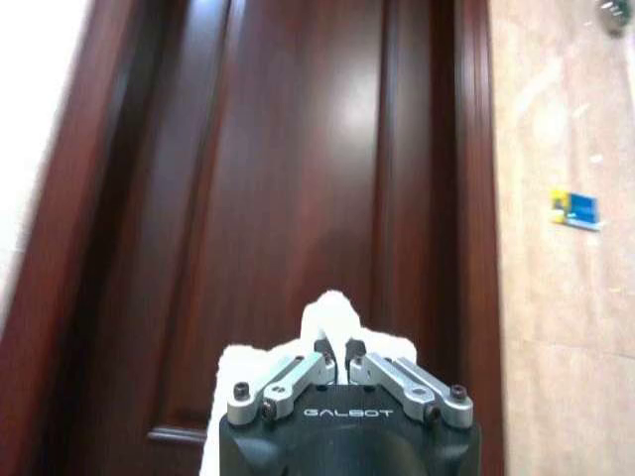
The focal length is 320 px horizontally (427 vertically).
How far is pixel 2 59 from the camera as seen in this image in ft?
1.899

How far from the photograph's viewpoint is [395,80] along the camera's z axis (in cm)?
79.2

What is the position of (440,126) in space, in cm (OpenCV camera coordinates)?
(27.5, -20.1, 75.5)

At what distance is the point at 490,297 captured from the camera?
605 mm

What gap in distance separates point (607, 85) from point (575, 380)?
57.4cm

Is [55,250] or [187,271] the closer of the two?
[55,250]

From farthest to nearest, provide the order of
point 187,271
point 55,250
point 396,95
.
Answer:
point 396,95, point 187,271, point 55,250

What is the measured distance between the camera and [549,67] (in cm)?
78.4

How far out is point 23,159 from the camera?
550mm

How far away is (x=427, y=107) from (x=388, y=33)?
0.180 m

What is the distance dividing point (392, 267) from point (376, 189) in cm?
13.7

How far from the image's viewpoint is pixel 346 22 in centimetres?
81.5

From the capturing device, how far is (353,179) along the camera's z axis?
72.8 centimetres

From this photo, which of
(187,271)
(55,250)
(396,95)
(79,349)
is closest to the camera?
(55,250)

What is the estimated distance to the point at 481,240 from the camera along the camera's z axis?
630 mm

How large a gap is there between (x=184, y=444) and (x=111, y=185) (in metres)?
0.364

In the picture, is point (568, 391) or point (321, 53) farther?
point (321, 53)

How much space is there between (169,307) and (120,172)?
0.206 metres

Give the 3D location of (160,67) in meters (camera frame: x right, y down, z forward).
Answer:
(-0.340, -0.272, 0.673)

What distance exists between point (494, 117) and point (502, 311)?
32.5 cm

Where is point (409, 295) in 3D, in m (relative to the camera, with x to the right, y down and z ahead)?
(0.183, 0.086, 0.683)

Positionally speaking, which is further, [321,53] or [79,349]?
[321,53]

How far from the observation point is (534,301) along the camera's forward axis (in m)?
0.638
